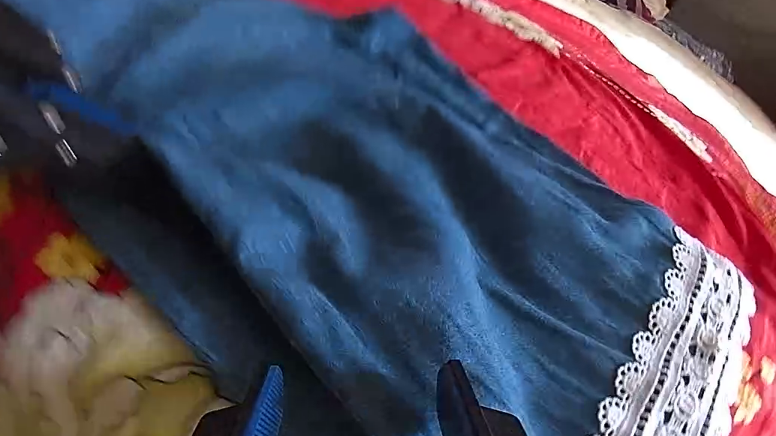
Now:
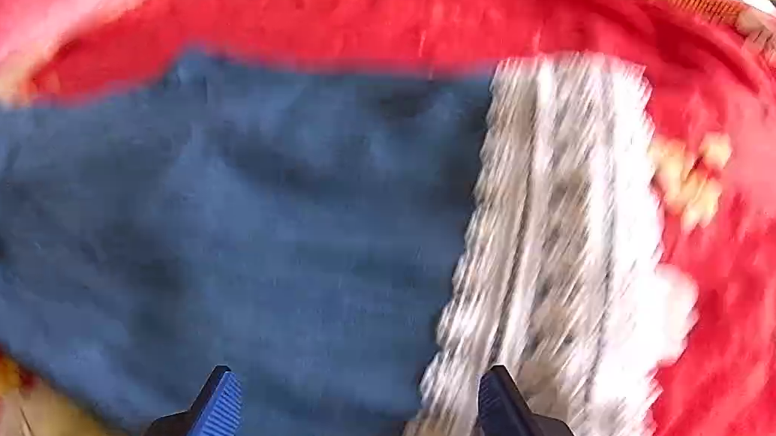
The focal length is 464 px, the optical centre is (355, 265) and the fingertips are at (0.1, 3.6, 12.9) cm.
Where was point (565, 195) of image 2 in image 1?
[697, 353]
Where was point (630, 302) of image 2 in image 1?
out of view
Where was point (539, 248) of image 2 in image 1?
[674, 385]
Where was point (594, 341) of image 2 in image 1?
out of view
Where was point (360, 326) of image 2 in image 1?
[532, 374]
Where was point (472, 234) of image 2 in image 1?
[639, 349]
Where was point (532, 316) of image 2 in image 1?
[655, 434]
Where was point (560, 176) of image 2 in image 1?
[698, 336]
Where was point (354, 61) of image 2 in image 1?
[529, 128]
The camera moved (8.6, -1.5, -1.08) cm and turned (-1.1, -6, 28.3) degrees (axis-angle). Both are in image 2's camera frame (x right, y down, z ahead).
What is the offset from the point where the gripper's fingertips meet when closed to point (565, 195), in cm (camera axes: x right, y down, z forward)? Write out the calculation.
Same point in image 1: (697, 353)
Lens distortion: too large to triangulate
Estimated depth ≈ 15.4 cm
Right of the camera ≈ 7.6 cm
Down from the camera ≈ -2.5 cm
Offset = (right, down, depth) − fingertips = (7.6, -2.5, 15.4) − (0.1, 3.6, 12.9) = (7.5, -6.1, 2.5) cm
Would closing now pinch that exact spot? no
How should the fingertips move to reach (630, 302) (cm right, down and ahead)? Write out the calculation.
Same point in image 1: out of view, so can't triangulate
Estimated depth ≈ 12.3 cm
Right of the camera ≈ 8.4 cm
Down from the camera ≈ 1.1 cm
Offset = (right, down, depth) − fingertips = (8.4, 1.1, 12.3) − (0.1, 3.6, 12.9) = (8.3, -2.5, -0.6) cm
Would closing now pinch that exact spot? no
